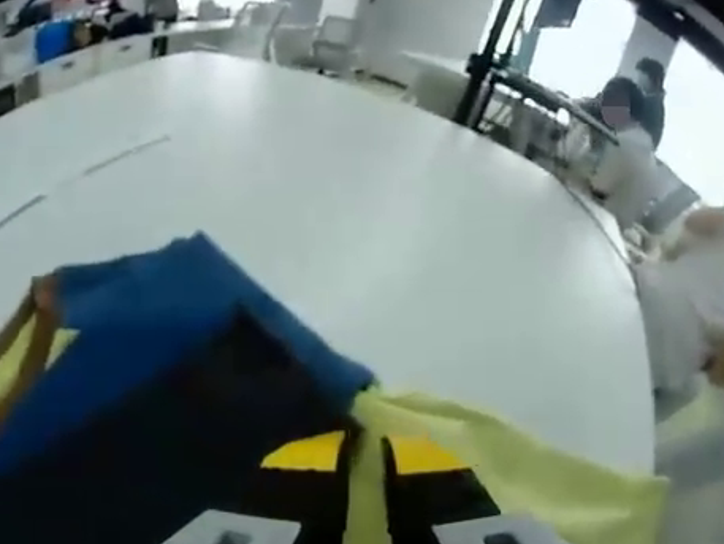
How far away does the spot at pixel column 381, row 72 sit from the point where this was shot? No need to be exact. The camera is 4243 mm from the spot at pixel column 381, row 72.
From where this photo was taken, how far away is the spot at pixel column 135, row 535? No need to be exact. Roughly 79 mm.
Of the two, the spot at pixel column 436, row 238 and the spot at pixel column 201, row 294, which is closest to the camera? I'd say the spot at pixel column 201, row 294.
How far back from the lens is the spot at pixel column 407, row 400? No need to be exact. Roughly 152 mm.
How far into the scene is the spot at pixel column 354, row 186, counting from the camera? No need to be exact. Close to 305 mm.
